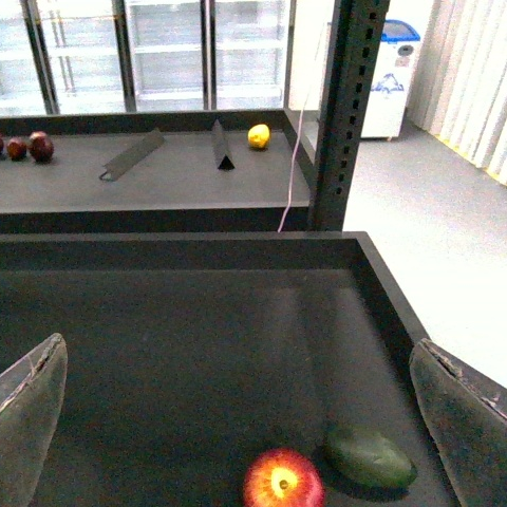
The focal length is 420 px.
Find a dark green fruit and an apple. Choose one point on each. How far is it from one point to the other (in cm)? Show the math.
Dark green fruit: pixel (371, 455), depth ≈ 44.8 cm
Apple: pixel (283, 481), depth ≈ 40.7 cm
Offset across the image ≈ 10.2 cm
Depth offset = 44.8 − 40.7 = 4.1 cm
Distance = √(offset across the image² + depth offset²) = √(10.2² + 4.1²) = 11.0 cm
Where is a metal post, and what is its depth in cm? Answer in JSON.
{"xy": [346, 115], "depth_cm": 67.8}
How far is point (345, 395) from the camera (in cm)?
56.7
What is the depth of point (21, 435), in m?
0.078
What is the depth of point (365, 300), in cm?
72.0
